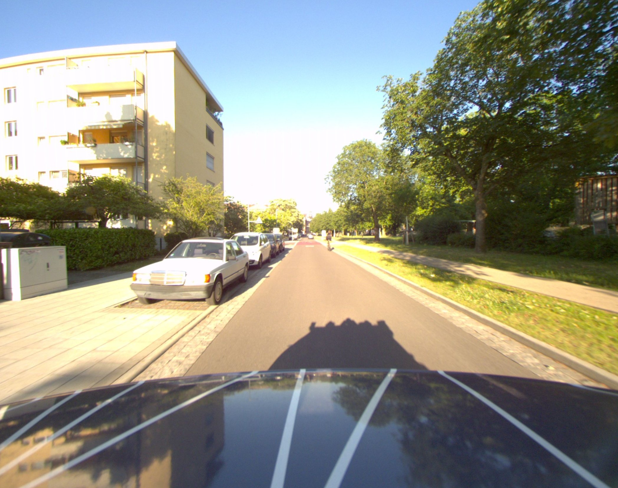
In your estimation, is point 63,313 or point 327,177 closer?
point 63,313

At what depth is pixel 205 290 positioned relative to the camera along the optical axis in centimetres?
527

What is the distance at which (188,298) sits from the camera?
5.04 metres

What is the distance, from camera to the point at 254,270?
11.9 meters

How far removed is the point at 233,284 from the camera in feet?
23.5

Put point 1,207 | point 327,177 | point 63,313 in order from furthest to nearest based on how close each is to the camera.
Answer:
point 327,177
point 1,207
point 63,313

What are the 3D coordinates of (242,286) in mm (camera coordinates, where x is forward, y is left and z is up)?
(8187, 2055, -1280)

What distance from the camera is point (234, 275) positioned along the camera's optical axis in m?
7.00

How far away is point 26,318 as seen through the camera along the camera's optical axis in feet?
16.1

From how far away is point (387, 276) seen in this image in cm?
977

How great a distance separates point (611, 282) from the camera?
679cm

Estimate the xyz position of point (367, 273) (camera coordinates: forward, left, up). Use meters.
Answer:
(10.73, -2.29, -1.15)

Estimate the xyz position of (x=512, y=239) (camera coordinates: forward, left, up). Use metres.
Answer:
(13.20, -9.82, 0.22)

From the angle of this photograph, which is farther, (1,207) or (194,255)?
(1,207)

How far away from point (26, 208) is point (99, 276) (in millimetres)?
4727

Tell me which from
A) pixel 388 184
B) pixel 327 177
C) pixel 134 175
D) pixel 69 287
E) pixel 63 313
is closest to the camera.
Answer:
pixel 63 313

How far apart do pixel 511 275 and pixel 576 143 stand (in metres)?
8.17

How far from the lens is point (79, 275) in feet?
31.7

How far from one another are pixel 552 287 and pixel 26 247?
1281 centimetres

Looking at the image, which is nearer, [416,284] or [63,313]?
[63,313]

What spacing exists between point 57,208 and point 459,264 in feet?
52.4

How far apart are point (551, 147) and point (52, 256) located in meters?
17.6

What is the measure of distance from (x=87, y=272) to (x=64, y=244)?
1.28m
